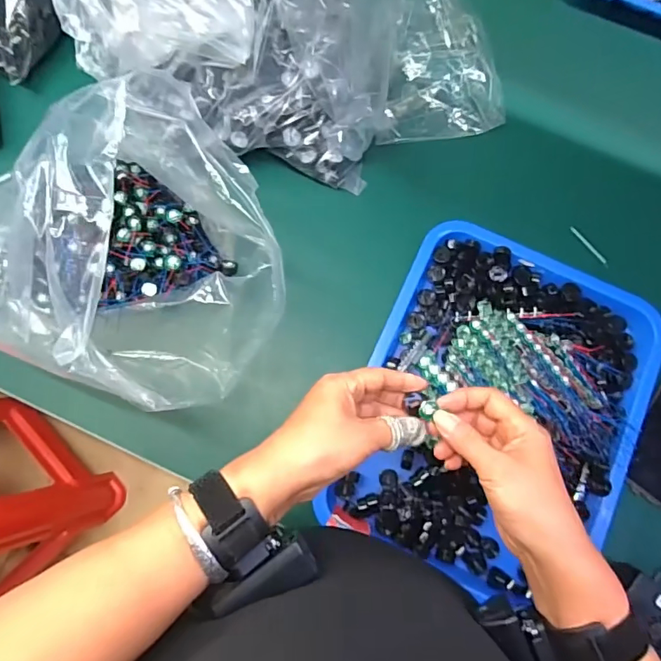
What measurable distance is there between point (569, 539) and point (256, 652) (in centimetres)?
21.0

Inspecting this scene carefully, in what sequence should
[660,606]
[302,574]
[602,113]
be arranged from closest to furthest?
[302,574] < [660,606] < [602,113]

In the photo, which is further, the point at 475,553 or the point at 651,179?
the point at 651,179

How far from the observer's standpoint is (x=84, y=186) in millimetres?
396

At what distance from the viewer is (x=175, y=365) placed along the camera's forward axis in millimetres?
549

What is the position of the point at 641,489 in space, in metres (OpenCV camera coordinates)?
(0.359, 0.182, 0.569)

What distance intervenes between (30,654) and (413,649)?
19.5 centimetres

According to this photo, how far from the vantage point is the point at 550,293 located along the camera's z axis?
0.585 metres

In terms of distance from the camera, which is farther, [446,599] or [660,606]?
[660,606]

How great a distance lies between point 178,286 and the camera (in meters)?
0.541

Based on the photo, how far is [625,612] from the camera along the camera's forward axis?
0.314 m

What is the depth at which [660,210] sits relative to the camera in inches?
24.22

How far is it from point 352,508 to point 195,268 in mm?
315

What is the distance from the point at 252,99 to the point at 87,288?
280 mm

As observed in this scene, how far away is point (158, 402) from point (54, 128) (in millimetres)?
255

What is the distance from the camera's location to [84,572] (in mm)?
274

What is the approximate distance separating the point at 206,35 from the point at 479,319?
399 millimetres

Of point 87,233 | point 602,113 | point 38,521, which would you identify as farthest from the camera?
point 38,521

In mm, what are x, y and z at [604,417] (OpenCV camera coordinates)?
(293, 92, 525)

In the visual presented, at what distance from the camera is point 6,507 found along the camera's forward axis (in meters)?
0.912

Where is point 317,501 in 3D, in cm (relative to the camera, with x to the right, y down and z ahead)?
(-1.4, 18.0, 52.5)

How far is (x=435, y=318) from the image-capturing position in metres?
0.575

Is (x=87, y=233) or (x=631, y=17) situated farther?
(x=631, y=17)
